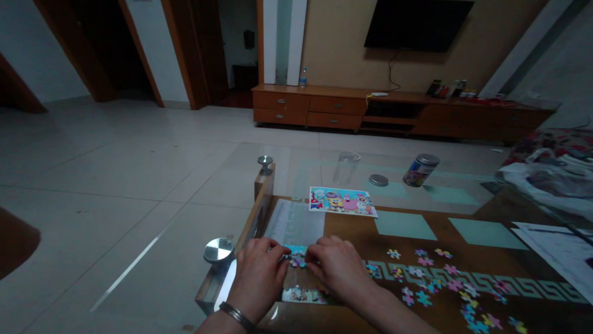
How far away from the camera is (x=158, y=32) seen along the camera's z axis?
1503 millimetres

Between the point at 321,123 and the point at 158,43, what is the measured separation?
5.697 feet

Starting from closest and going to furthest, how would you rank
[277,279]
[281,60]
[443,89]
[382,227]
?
[277,279], [382,227], [281,60], [443,89]

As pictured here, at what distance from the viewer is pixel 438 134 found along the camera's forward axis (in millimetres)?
1727

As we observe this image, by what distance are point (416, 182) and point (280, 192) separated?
0.57m

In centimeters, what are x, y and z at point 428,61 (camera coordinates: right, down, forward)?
(112.1, -118.1, 155.1)

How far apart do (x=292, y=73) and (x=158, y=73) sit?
52.21 inches

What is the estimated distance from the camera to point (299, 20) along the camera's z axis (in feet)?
4.52

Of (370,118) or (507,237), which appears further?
(370,118)

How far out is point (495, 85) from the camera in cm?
165.0

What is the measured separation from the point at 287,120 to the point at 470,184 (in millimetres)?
1438

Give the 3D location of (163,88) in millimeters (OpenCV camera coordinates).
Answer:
(-1387, -1080, 1907)

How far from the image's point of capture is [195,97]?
2.04m

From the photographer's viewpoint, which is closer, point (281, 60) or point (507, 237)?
point (507, 237)

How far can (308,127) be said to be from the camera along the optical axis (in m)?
1.77

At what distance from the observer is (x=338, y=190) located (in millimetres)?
540

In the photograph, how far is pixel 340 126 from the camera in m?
1.74

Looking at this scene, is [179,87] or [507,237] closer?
[507,237]

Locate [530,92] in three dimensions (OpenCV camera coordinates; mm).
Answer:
(2033, -859, 1639)

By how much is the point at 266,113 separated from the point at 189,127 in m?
0.74

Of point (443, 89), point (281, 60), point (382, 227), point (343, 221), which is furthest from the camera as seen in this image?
point (443, 89)

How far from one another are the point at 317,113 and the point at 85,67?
2309 mm

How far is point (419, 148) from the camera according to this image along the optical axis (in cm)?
167.3
